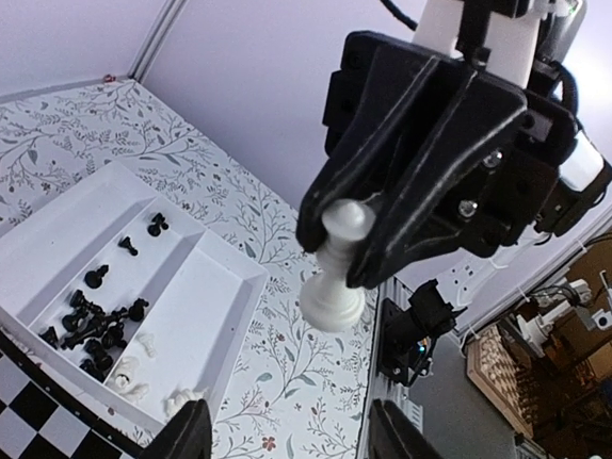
**Question:** How far is pixel [416, 312] from where the picture was taken? Roughly is fine.
**Answer:** Close to 0.58 meters.

**Question:** Let me know the depth of pixel [245, 356]. Roughly is fine.
**Answer:** Its depth is about 0.41 meters.

**Question:** How far off is pixel [92, 413] from pixel [30, 140]? Roughly is fine.
**Answer:** Estimated: 0.38 meters.

**Question:** Please verify whether the lens is less than 1 meter from pixel [259, 202].
**Answer:** Yes

**Question:** Estimate the distance from the camera to pixel [30, 140]. Roughly is fine.
**Answer:** The camera is 0.39 meters from pixel [30, 140].

